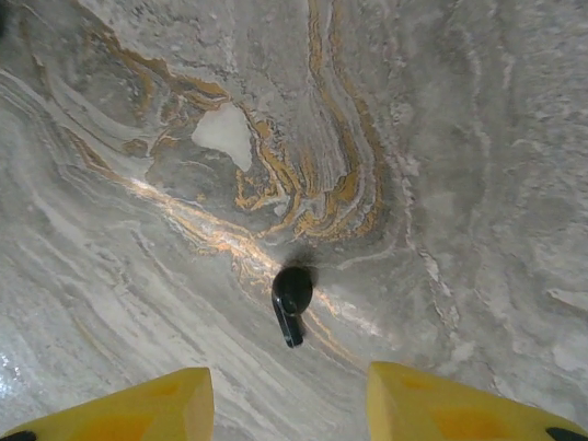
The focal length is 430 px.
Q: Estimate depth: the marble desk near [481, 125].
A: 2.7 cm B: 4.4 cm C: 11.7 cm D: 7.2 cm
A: C: 11.7 cm
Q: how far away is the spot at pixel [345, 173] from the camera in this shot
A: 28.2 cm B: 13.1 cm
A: B: 13.1 cm
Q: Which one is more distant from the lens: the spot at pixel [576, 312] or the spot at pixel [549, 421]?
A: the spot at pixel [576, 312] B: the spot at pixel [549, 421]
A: A: the spot at pixel [576, 312]
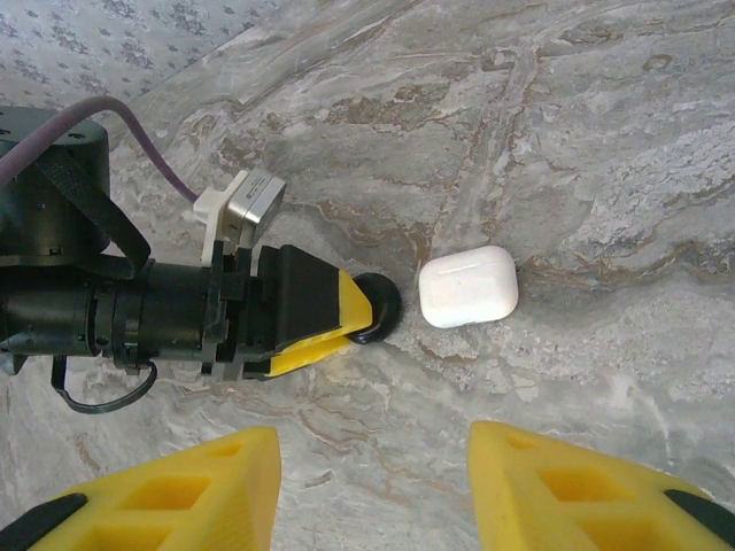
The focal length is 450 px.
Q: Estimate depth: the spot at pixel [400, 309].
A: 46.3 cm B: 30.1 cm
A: B: 30.1 cm
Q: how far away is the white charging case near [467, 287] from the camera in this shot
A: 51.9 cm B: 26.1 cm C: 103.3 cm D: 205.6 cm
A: B: 26.1 cm
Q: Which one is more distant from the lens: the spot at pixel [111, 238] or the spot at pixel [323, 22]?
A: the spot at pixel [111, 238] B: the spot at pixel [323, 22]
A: B: the spot at pixel [323, 22]
